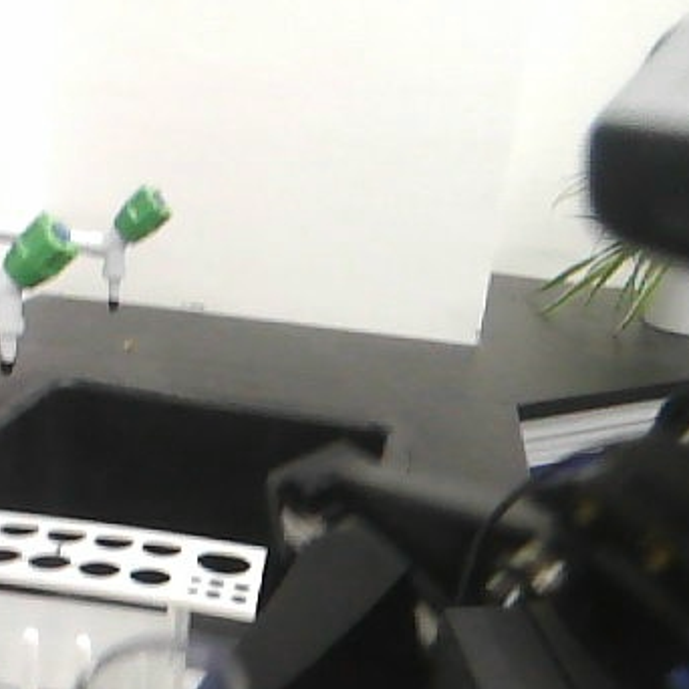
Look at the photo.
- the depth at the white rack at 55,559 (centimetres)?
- The depth is 54.8 centimetres.
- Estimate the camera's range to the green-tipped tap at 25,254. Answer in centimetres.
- The depth is 74.0 centimetres.
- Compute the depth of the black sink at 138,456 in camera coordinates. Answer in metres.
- About 1.168 metres from the camera.
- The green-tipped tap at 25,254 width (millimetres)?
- Best guess: 39 millimetres.
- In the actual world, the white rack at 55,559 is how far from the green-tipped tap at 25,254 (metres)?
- About 0.283 metres apart.
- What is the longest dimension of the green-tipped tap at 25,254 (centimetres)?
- That's around 5.6 centimetres.
